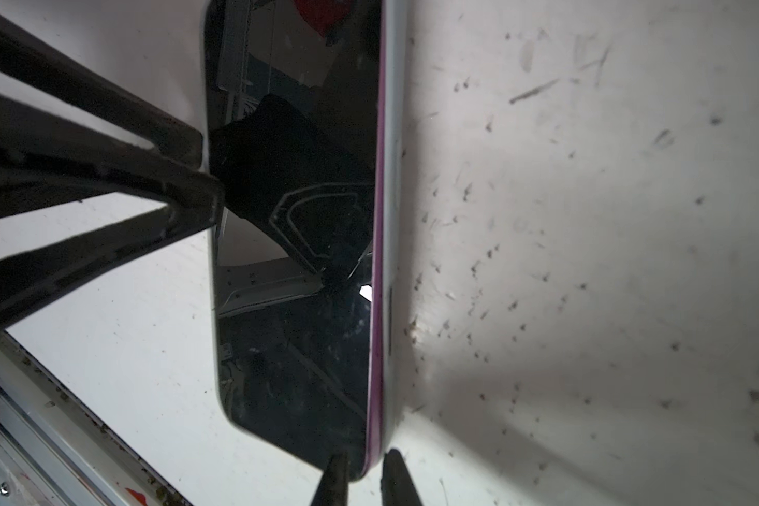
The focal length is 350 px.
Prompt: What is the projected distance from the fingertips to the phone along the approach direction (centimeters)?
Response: 5.4cm

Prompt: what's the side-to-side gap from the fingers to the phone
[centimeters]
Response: 1.6cm to the left

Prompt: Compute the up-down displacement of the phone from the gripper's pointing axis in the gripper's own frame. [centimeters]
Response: 9.6cm up

